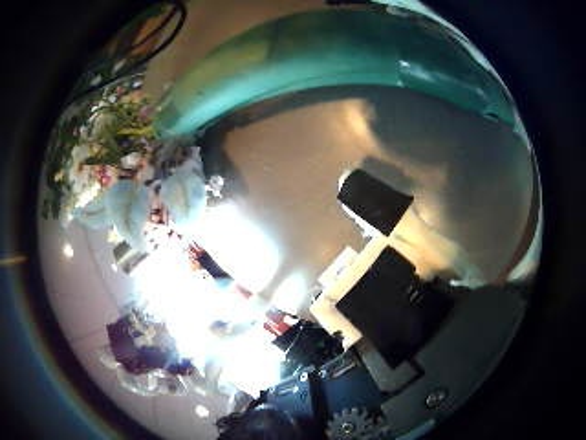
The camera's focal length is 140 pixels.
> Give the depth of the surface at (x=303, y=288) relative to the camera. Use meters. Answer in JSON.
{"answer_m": 0.215}
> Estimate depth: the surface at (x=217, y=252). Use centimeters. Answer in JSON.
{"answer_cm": 41.5}
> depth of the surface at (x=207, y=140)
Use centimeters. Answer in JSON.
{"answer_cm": 14.1}
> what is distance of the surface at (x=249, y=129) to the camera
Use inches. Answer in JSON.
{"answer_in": 4.1}
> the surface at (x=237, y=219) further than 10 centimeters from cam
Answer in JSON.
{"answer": true}
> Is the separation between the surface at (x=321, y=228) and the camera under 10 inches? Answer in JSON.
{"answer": true}
